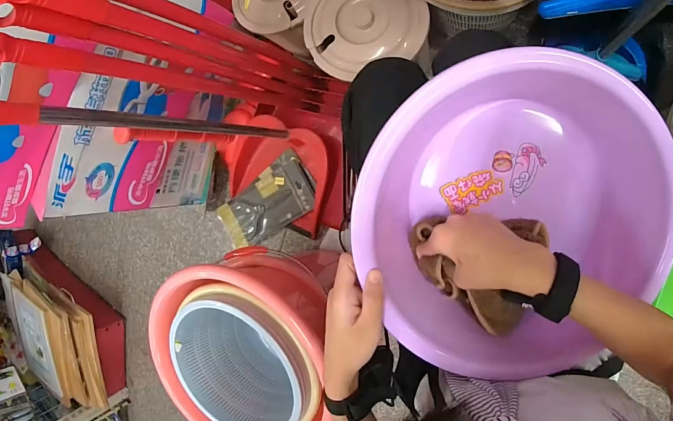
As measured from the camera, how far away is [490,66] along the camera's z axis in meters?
0.27

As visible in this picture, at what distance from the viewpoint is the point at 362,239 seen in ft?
1.10

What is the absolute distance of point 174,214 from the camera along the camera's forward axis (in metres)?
1.04

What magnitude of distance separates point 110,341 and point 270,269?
890mm

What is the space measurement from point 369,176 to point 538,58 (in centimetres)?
17.3

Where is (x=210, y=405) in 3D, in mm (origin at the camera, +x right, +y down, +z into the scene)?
(-226, 336, 565)

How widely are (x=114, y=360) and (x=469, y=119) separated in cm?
135.7

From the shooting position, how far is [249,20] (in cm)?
66.2

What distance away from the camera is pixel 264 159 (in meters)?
0.91

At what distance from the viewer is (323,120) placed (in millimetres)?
837

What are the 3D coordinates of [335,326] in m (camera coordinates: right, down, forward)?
(-0.003, 0.109, 0.344)

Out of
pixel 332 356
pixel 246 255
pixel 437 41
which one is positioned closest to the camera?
pixel 332 356

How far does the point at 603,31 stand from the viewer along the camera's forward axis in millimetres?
569

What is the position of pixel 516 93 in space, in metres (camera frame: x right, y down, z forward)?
(0.181, -0.118, 0.337)

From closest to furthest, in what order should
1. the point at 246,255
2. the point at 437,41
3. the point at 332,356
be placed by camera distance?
the point at 332,356
the point at 246,255
the point at 437,41

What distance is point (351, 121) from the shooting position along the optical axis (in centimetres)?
49.0

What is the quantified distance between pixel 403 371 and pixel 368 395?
5.33 inches

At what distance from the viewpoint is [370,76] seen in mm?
464

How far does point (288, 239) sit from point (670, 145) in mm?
818

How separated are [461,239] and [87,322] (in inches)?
45.01

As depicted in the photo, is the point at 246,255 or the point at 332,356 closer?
the point at 332,356

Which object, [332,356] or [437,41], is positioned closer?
[332,356]
